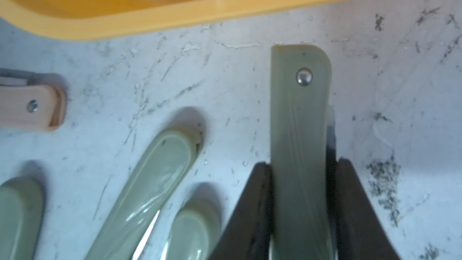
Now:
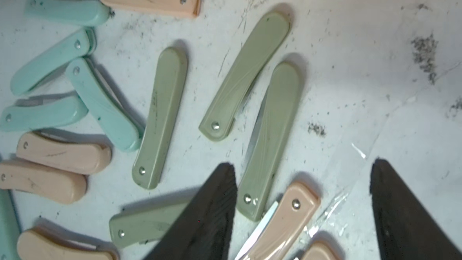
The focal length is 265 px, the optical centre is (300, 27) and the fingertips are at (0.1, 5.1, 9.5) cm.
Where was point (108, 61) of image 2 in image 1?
out of view
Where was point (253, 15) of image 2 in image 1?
[146, 124]
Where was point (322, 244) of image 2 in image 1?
out of view
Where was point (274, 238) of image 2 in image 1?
out of view
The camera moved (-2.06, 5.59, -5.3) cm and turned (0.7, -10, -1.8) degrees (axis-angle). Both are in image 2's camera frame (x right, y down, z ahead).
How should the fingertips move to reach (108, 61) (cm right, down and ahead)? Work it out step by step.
Same point in image 1: out of view, so can't triangulate
Depth by eye ≈ 23.5 cm
Right of the camera ≈ -17.1 cm
Down from the camera ≈ 2.8 cm
From the fingertips = (right, down, depth) − fingertips = (-17.1, 2.8, 23.5) − (0.1, 5.1, 9.5) = (-17.2, -2.3, 14.0) cm
Between the fingers? no
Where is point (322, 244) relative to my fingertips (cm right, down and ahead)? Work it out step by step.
Same point in image 1: out of view, so can't triangulate
Depth by eye ≈ 16.4 cm
Right of the camera ≈ 1.4 cm
Down from the camera ≈ 12.6 cm
From the fingertips = (right, down, depth) − fingertips = (1.4, 12.6, 16.4) − (0.1, 5.1, 9.5) = (1.3, 7.5, 6.9) cm
Between the fingers? no
